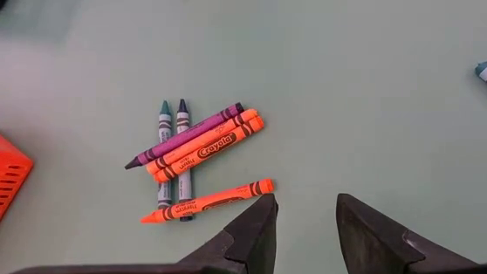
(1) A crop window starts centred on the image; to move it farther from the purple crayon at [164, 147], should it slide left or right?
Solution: Right
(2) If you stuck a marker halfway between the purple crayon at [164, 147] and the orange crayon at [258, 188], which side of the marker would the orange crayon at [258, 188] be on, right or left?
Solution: Right
